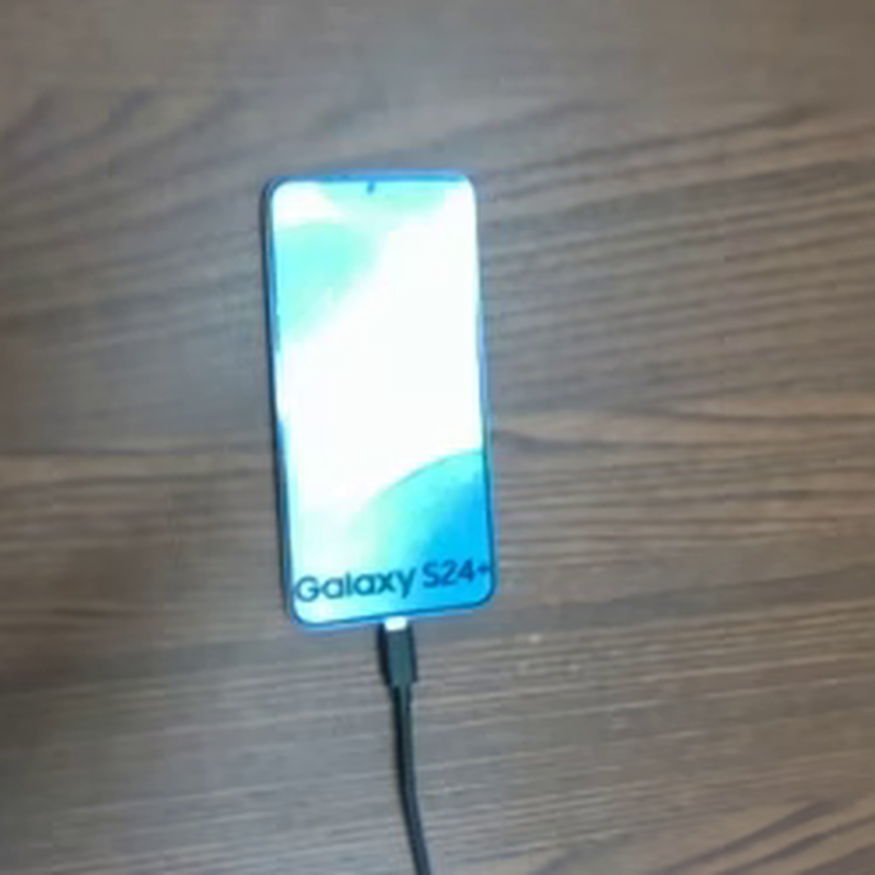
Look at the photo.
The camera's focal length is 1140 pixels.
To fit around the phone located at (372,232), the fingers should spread 3 inches.
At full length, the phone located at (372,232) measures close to 6 inches.
